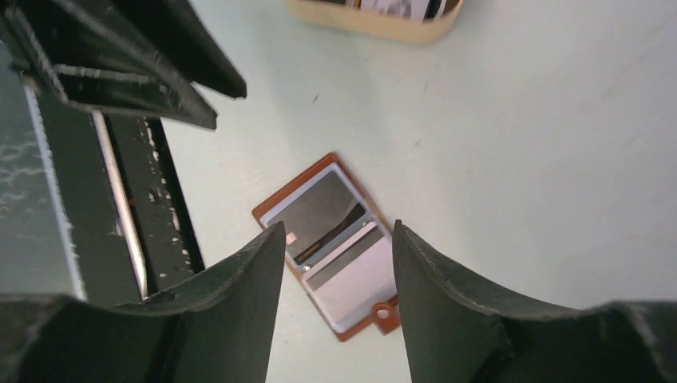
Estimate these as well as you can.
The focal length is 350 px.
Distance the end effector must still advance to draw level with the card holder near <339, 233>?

9.7 cm

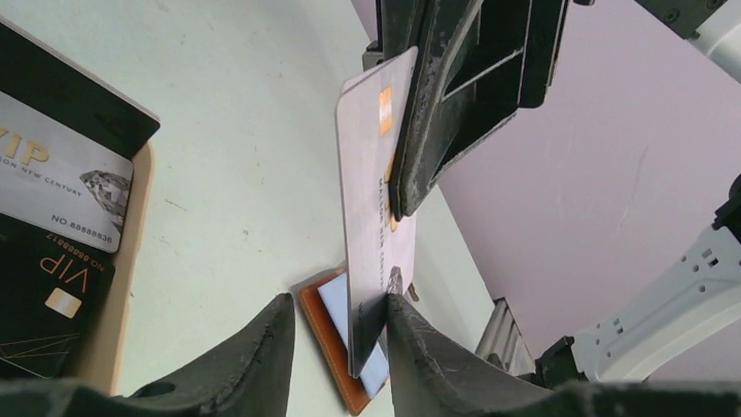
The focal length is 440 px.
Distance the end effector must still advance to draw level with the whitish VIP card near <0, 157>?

5.5 cm

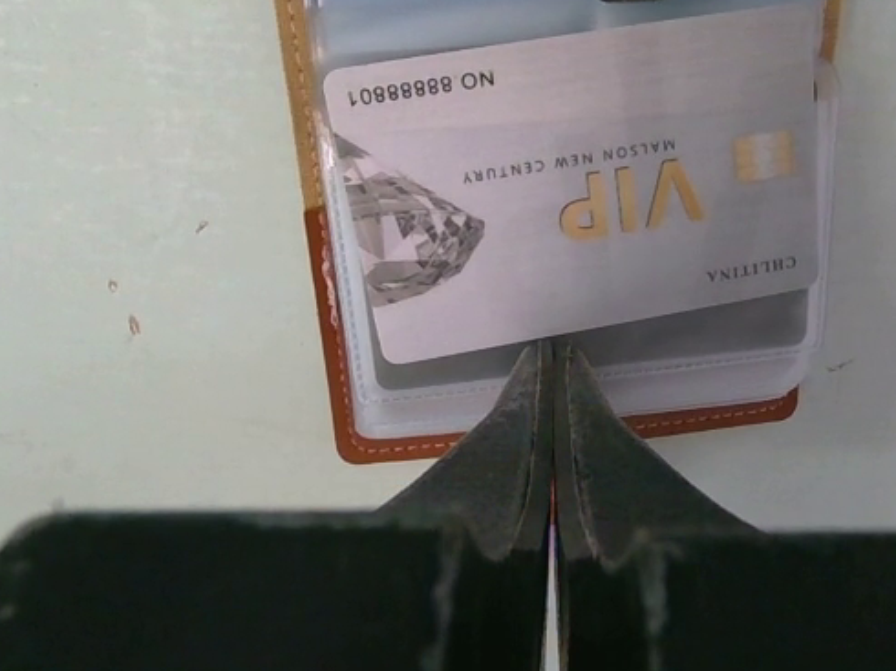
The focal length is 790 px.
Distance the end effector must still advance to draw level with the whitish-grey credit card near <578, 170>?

2.2 cm

